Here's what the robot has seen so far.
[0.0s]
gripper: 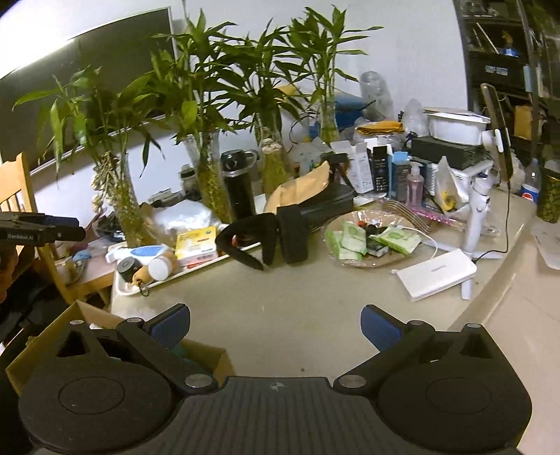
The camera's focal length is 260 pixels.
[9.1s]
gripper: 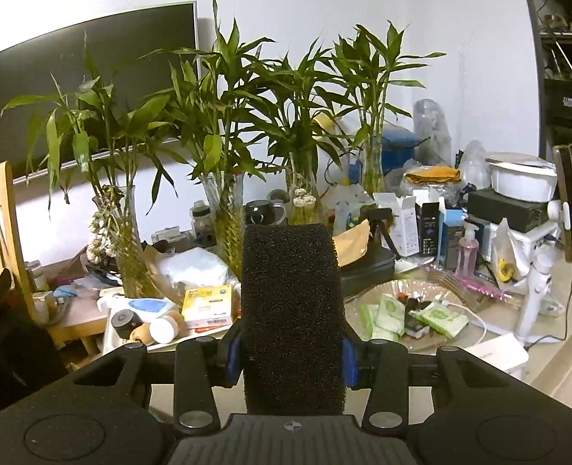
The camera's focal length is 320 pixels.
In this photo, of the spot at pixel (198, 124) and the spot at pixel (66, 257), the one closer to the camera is the spot at pixel (198, 124).
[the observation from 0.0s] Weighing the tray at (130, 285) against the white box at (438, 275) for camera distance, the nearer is the white box.
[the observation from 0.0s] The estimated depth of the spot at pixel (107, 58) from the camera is 27.7 inches.
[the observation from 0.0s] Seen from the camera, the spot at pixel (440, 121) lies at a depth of 24.8 inches.
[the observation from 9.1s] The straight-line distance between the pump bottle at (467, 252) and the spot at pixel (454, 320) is 9.3 inches.
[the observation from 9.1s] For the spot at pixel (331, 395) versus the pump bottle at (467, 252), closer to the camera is the spot at pixel (331, 395).
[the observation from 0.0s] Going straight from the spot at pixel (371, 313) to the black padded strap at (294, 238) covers 15.3 inches.
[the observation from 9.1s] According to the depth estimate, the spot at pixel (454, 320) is 19.9 inches from the camera.
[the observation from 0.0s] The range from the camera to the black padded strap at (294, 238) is 20.0 inches.
